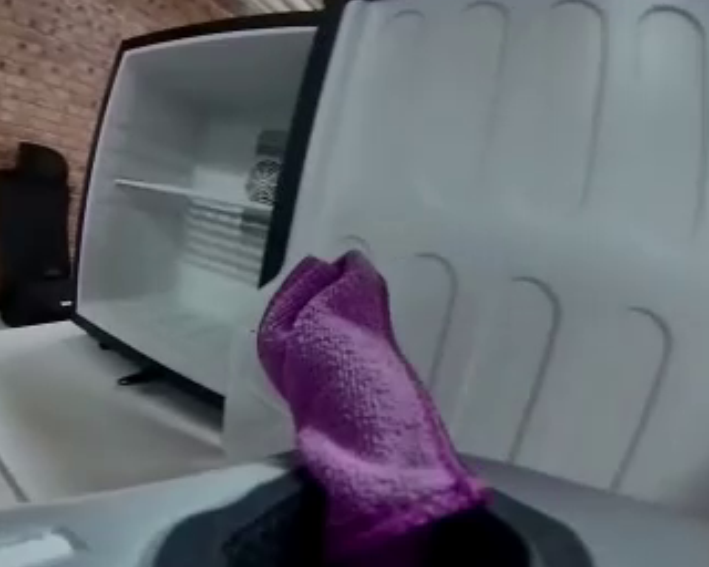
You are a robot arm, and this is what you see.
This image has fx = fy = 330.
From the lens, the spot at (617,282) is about 14 centimeters away.
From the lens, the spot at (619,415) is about 13 centimeters away.
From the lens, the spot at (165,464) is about 29 centimeters away.
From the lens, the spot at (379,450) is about 8 centimeters away.
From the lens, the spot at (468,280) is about 18 centimeters away.
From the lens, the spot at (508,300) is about 17 centimeters away.
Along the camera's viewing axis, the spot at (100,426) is 30 centimeters out.
